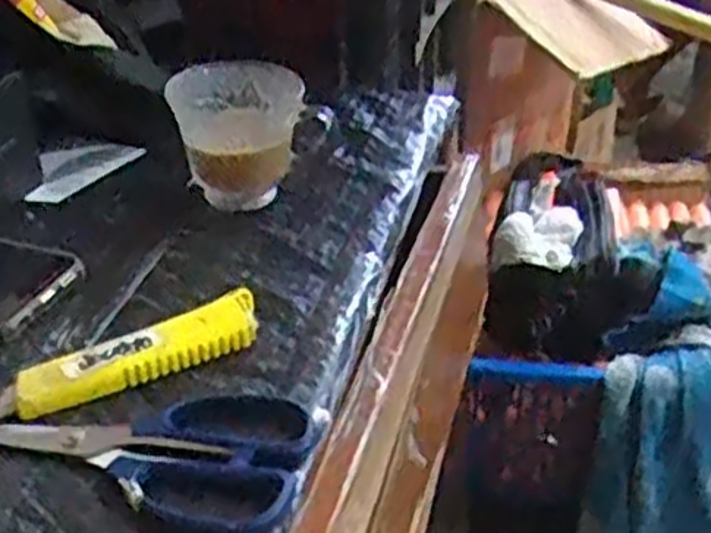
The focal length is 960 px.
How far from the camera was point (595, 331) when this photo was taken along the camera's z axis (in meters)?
0.99

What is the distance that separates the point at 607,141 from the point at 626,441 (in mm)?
1450

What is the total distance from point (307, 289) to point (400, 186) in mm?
140

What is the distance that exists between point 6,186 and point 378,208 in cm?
24.2

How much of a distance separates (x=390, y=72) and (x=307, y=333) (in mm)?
454

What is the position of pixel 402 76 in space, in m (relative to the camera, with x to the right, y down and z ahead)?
(0.045, -0.182, 0.922)

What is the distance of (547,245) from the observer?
977mm

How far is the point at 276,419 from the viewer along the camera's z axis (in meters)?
0.45

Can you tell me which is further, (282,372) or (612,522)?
(612,522)

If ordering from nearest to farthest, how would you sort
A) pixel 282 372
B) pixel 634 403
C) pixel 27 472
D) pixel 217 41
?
pixel 27 472
pixel 282 372
pixel 217 41
pixel 634 403

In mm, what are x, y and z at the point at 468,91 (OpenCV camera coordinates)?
(156, -243, 1337)

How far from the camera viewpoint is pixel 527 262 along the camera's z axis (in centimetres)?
95.8

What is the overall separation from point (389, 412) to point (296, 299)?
8.2 cm

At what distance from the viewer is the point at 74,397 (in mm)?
466

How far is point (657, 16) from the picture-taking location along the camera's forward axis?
143.3cm

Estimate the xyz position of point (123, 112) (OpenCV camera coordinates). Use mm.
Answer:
(-170, -113, 705)

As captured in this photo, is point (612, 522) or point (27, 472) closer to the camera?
point (27, 472)

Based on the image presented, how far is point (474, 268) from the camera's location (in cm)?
84.4

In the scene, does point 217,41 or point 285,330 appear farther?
point 217,41

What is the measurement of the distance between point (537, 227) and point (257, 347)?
565 mm

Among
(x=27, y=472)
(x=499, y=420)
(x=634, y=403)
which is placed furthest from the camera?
(x=499, y=420)

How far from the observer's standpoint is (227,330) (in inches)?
19.62

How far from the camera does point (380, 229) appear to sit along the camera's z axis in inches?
24.36
